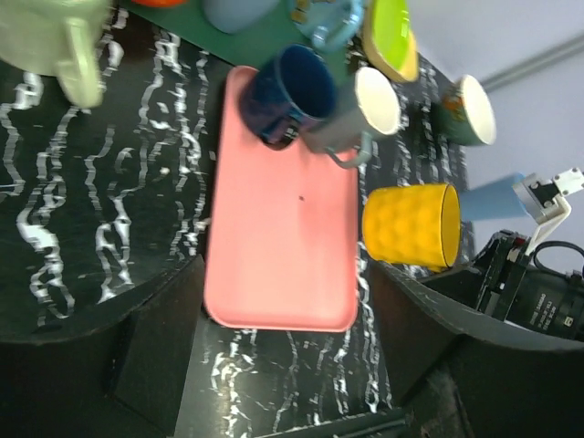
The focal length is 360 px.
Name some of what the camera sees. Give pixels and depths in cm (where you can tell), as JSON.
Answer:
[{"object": "dark blue mug", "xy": [290, 91]}, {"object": "white mug", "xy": [365, 113], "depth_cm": 39.3}]

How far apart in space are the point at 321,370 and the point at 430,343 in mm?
375

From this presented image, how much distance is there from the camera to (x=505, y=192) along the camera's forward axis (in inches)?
26.32

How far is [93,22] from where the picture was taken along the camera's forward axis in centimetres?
26.3

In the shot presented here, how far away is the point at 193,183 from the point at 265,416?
254mm

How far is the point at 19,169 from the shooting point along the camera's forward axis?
0.897ft

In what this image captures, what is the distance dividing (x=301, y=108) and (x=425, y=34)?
19.54 inches

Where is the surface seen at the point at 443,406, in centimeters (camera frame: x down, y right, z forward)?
(4.2, 3.4, 8.0)

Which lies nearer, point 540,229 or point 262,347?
point 540,229

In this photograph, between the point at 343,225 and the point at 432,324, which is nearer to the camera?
the point at 432,324

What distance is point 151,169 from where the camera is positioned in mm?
342

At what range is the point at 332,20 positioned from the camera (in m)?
0.486

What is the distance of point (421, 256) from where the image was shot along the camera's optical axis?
1.167 feet

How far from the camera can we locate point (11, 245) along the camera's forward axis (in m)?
0.261

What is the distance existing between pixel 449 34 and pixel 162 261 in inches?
30.18

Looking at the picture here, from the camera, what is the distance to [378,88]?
1.374ft

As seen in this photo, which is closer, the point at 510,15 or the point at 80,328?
the point at 80,328

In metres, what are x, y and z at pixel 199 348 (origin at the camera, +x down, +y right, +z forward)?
(0.120, -0.090, 0.338)
